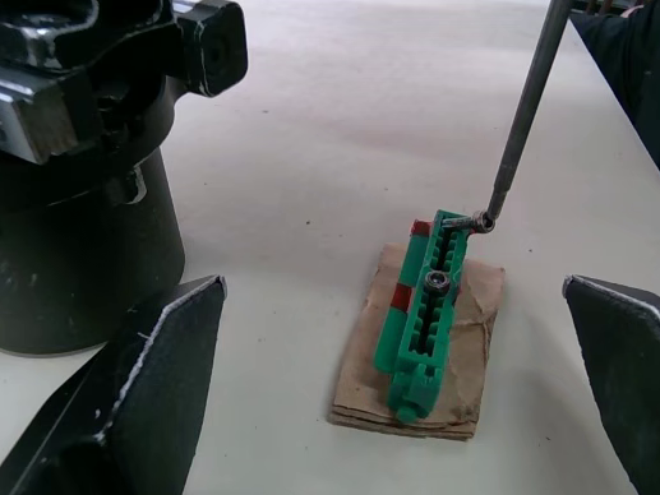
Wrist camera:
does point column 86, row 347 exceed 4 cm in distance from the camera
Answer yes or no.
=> yes
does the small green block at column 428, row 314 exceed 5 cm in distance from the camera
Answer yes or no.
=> yes
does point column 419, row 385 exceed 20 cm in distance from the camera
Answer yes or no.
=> no
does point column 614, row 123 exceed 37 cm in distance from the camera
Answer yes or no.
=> no
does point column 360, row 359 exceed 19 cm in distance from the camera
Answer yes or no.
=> no
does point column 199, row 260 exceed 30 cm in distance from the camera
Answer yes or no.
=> no
